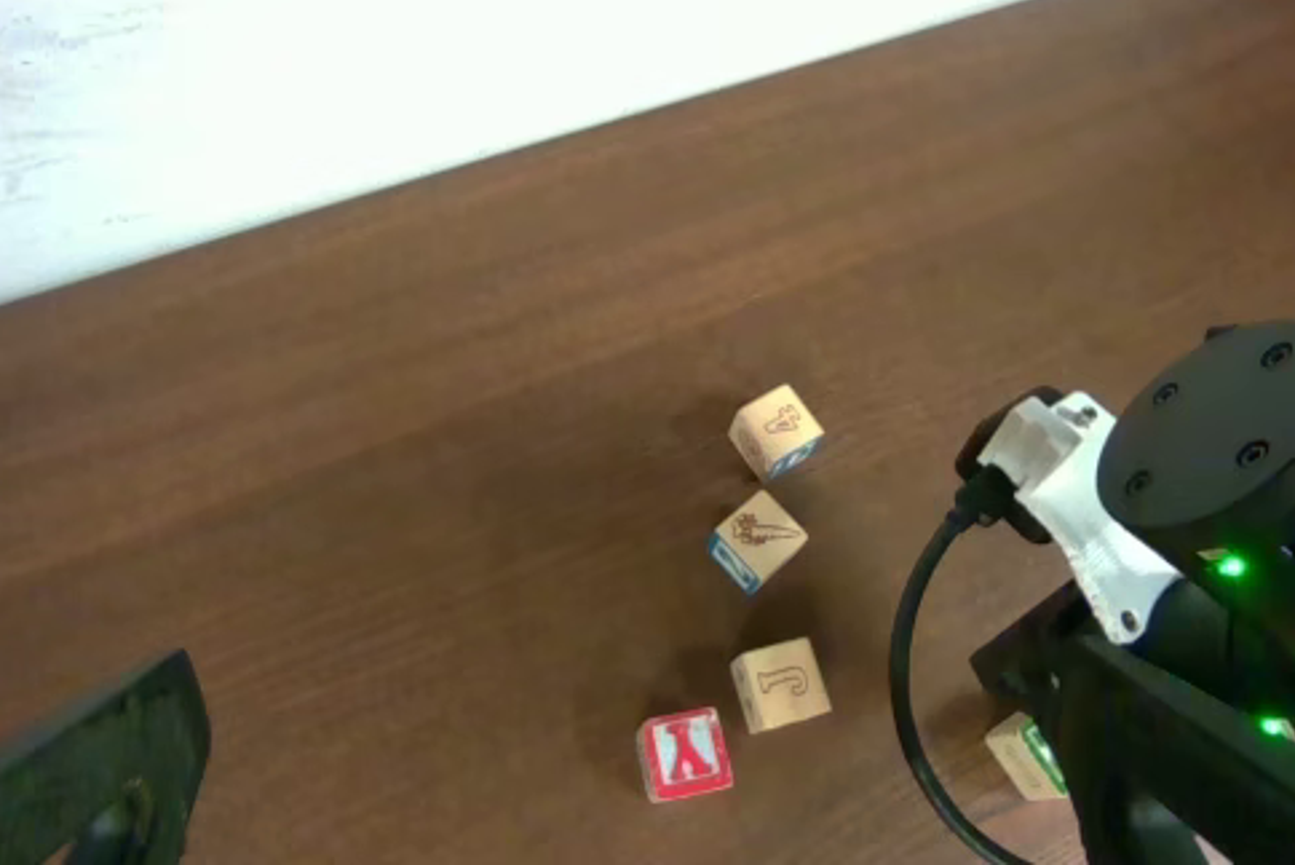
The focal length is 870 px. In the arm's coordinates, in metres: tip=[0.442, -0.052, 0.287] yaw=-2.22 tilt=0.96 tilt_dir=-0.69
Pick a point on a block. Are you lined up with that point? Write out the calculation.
Block: pixel (779, 678)
Spot straight below the gripper: (590, 816)
Offset right in the picture ≈ 0.075 m
Offset up in the picture ≈ 0.050 m
Picture right, in the arm's axes = (cos(yaw), sin(yaw)) = (cos(-2.22), sin(-2.22)) = (-0.605, -0.797)
Picture up, in the arm's axes = (-sin(yaw), cos(yaw)) = (0.797, -0.605)
Move = offset right × picture right + offset up × picture up = 0.075 × (-0.605, -0.797) + 0.050 × (0.797, -0.605) = (-0.006, -0.090) m
New position = tip + move = (0.442, -0.052) + (-0.006, -0.090) = (0.436, -0.142) m
Distance to move = √((-0.006)² + (-0.090)²) = 0.090 m
Lined up (within 0.02 m)? 0.090 ≥ 0.02, so no
